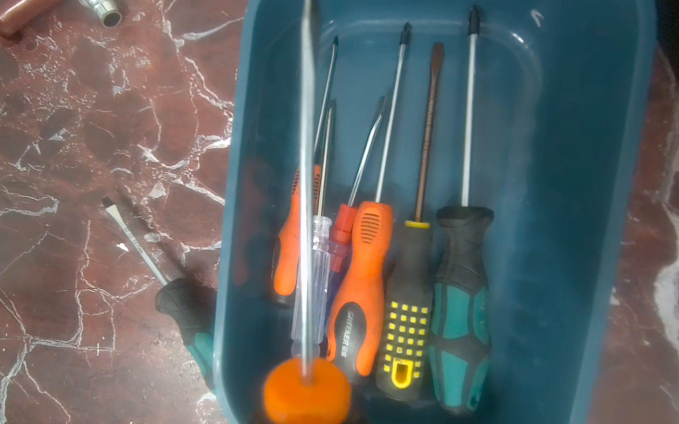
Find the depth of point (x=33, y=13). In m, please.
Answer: 0.235 m
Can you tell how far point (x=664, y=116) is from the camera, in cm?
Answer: 20.7 cm
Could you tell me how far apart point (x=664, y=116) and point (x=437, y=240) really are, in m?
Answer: 0.131 m
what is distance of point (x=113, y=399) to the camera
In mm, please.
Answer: 250 mm
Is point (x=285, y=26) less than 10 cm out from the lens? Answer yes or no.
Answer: No
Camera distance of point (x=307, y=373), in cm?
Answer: 7.9 cm
